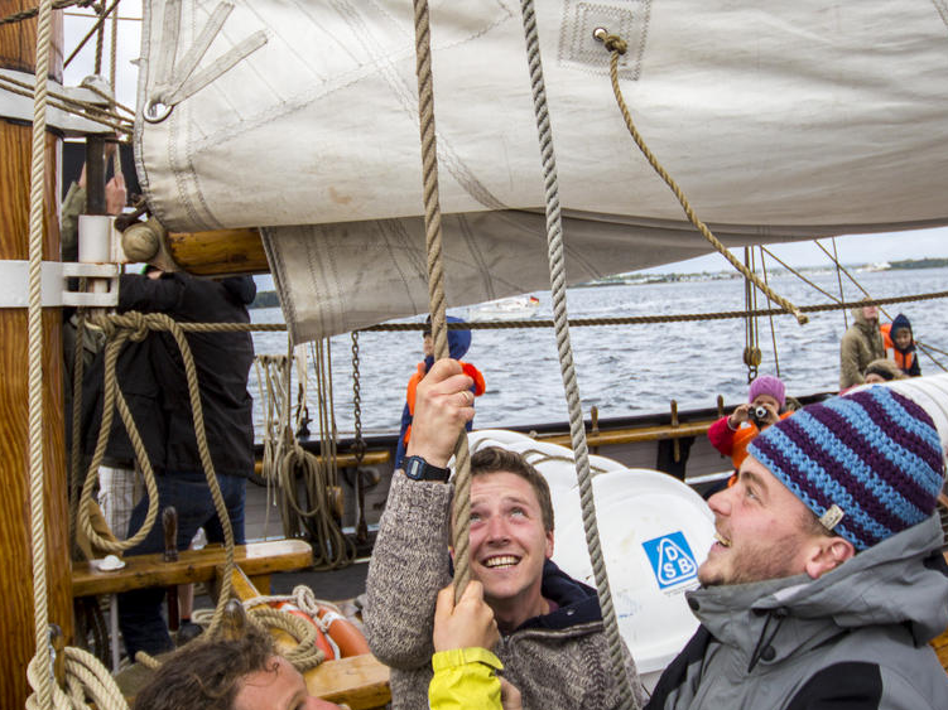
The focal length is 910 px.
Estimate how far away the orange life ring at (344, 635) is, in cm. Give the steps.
Endpoints: (328, 606), (359, 656)
Real size ≈ 14.9 cm
Size in the image = √((359 − 328)² + (656 − 606)²) = 59 px
Distance = focal length × real size ÷ size in the image = 910 × 14.9 ÷ 59 = 229.8 cm
